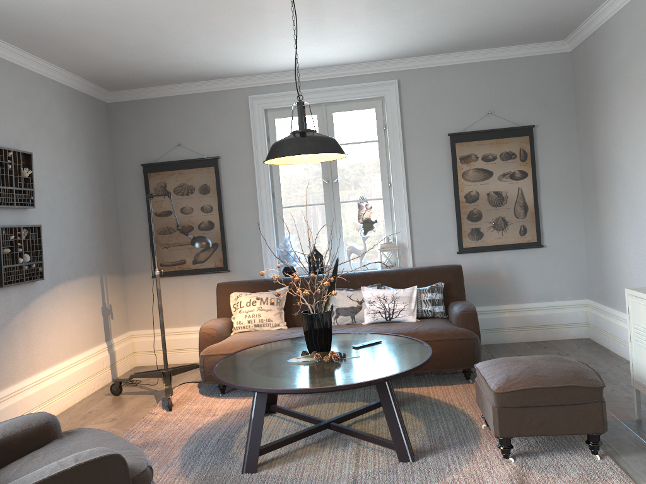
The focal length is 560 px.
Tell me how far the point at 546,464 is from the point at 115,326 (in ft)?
13.3

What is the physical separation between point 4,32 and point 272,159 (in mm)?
2071

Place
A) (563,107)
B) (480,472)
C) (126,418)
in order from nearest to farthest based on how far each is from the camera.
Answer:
(480,472)
(126,418)
(563,107)

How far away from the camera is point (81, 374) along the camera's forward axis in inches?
181

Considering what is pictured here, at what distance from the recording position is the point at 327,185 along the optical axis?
17.8 ft

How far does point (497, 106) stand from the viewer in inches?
206

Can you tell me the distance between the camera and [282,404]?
3.99 meters

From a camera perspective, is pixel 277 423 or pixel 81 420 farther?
pixel 81 420

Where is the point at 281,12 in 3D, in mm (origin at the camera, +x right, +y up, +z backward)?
(-287, 1546, -3822)

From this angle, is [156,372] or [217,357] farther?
[156,372]

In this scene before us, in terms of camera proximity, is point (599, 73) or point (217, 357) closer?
point (217, 357)

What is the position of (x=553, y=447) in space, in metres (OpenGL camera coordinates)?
(1.20, -1.09, -2.92)

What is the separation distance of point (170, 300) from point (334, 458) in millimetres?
3082

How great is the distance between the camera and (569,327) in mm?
5205

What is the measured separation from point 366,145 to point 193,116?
1.71 meters

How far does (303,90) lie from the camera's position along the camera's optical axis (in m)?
5.35

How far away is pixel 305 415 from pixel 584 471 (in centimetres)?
160

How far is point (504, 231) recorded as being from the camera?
5.23 meters

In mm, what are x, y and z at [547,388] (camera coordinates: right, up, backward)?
(1086, -728, -2709)

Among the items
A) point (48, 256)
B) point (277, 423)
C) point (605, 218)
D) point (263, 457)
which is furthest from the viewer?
point (605, 218)

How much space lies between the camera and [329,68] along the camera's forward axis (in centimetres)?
529

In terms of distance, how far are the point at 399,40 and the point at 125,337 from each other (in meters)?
3.76

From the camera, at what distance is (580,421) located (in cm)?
271
